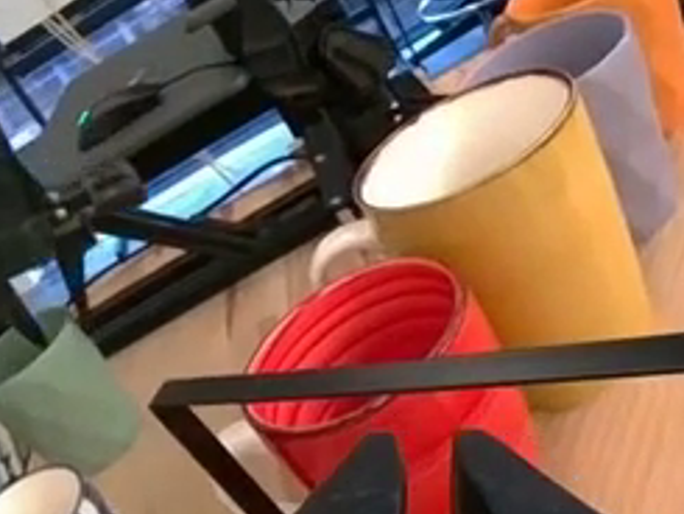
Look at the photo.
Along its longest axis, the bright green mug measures 118 millimeters.
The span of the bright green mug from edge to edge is 77 millimeters.
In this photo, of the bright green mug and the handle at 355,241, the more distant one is the bright green mug.
